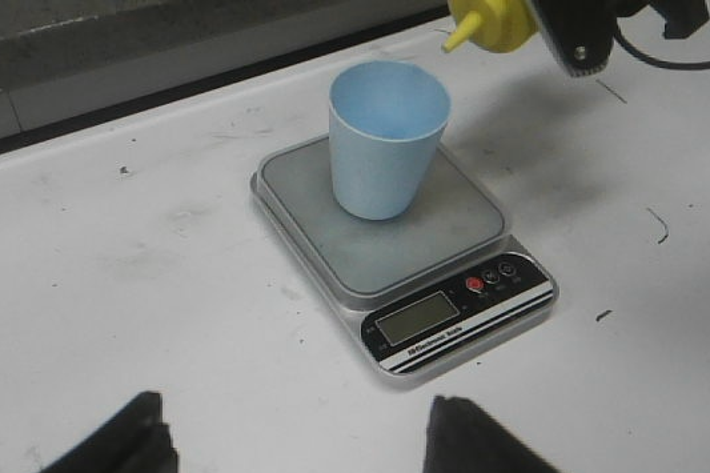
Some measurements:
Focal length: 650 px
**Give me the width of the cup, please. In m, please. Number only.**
0.067

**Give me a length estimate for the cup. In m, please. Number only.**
0.099

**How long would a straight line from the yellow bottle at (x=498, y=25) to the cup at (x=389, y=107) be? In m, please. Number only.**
0.084

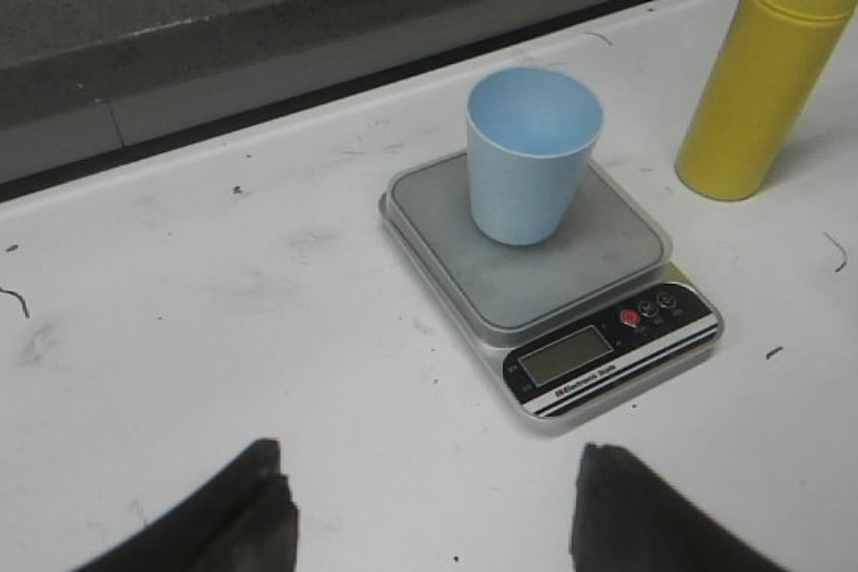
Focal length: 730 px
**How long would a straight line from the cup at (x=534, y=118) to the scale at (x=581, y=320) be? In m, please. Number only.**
0.123

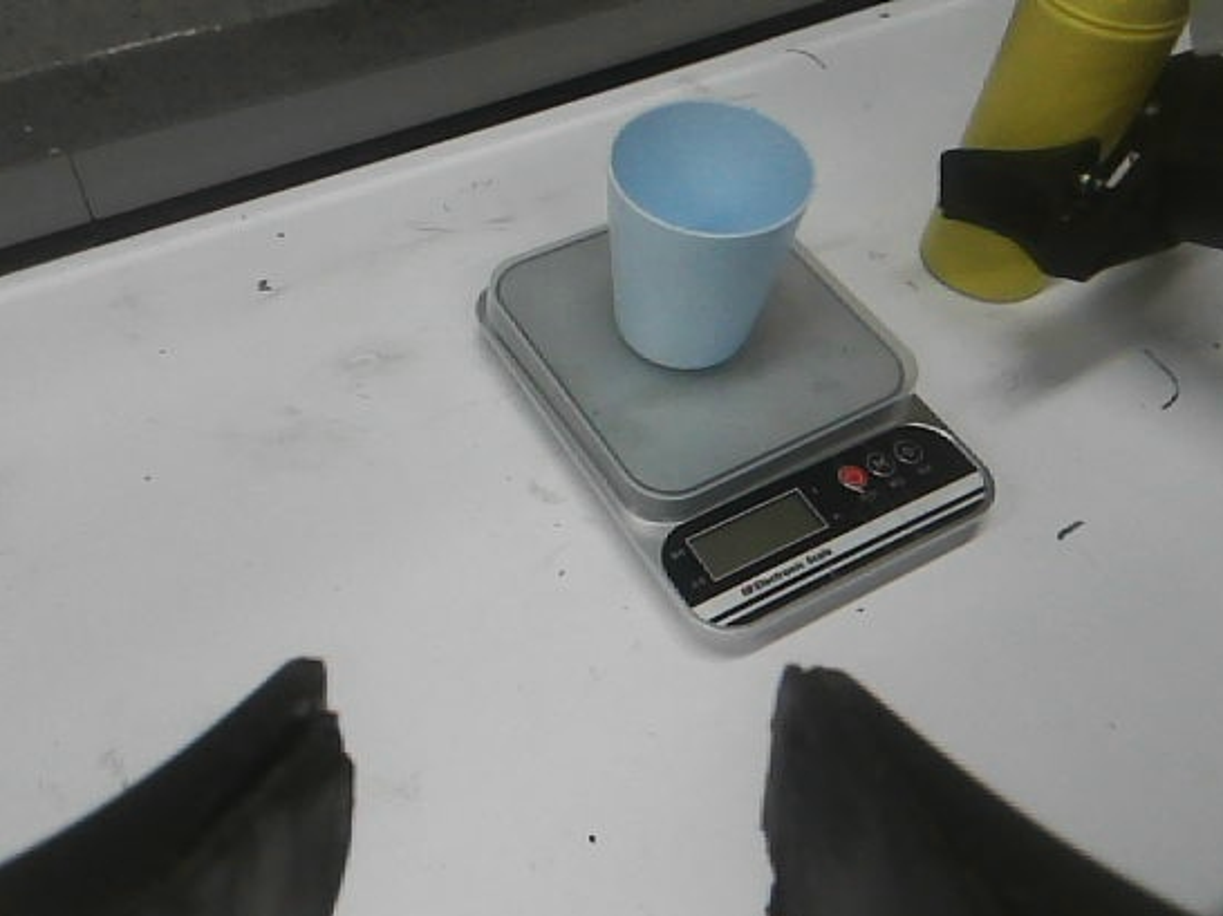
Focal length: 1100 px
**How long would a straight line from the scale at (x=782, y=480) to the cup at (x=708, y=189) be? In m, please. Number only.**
0.119

